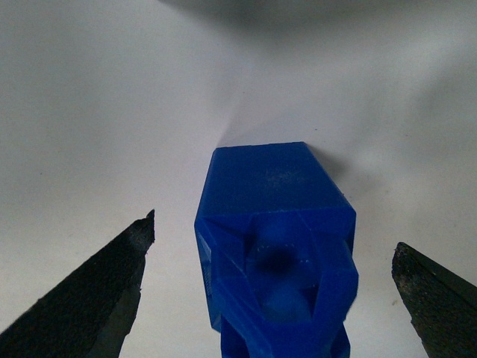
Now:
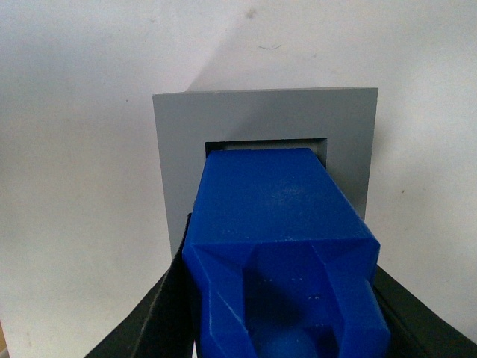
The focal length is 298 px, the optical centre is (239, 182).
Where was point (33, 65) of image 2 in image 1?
out of view
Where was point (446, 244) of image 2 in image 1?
out of view
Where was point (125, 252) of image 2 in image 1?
[44, 104]
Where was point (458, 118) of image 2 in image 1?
out of view
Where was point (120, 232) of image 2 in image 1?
[21, 66]
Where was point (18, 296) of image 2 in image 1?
out of view
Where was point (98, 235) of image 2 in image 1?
out of view
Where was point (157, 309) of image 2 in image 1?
on the gripper
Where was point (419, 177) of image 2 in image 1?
out of view
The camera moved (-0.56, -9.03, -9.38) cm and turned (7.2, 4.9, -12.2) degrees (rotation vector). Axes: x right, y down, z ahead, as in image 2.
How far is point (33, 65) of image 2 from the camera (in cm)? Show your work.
Same point in image 1: out of view, so can't triangulate
Depth by eye ≈ 18.5 cm
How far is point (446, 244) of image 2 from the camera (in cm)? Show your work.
Same point in image 1: out of view, so can't triangulate
Depth by eye ≈ 23.1 cm
